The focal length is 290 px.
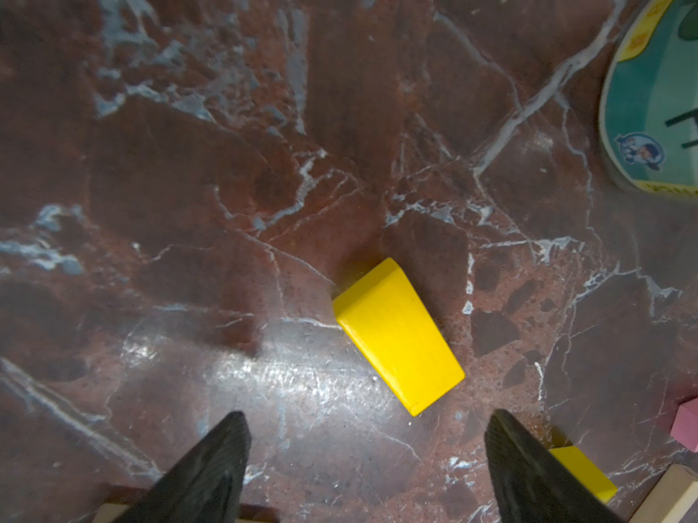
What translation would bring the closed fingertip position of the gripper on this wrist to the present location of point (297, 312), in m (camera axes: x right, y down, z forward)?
(-0.026, -0.032, 0.020)

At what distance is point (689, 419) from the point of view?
0.623ft

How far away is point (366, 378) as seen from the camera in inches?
5.17

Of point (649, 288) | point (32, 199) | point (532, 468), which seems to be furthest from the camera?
point (649, 288)

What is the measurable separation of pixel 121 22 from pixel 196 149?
0.032 metres

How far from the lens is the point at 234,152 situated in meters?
0.094

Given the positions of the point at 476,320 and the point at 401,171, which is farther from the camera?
the point at 476,320

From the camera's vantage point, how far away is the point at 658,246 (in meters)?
0.143

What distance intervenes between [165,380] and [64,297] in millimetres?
40

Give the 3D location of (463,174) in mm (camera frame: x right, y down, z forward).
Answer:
(44, -31, 110)

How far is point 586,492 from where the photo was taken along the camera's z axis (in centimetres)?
6.0

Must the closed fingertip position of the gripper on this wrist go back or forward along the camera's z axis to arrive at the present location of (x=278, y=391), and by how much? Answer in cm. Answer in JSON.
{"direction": "forward", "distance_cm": 2.9}

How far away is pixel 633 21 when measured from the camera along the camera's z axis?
10.4 centimetres

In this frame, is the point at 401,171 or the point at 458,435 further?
the point at 458,435

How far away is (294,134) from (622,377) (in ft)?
0.744

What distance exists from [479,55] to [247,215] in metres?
0.095

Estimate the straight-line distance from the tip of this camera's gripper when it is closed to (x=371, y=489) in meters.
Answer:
0.085

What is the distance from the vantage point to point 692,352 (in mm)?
179

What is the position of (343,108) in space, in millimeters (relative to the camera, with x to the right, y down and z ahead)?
(-1, -47, 96)

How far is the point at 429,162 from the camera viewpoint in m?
0.107

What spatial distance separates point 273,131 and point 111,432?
119 mm

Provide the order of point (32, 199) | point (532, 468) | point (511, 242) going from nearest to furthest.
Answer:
point (532, 468) < point (32, 199) < point (511, 242)

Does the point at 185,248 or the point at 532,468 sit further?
the point at 185,248

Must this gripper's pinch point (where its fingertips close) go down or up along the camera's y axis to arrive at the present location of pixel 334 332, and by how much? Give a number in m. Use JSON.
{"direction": "up", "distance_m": 0.023}

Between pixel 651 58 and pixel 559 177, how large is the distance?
0.043m

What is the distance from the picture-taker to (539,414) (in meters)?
0.164

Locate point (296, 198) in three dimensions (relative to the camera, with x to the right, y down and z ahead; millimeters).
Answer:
(-18, -20, 102)
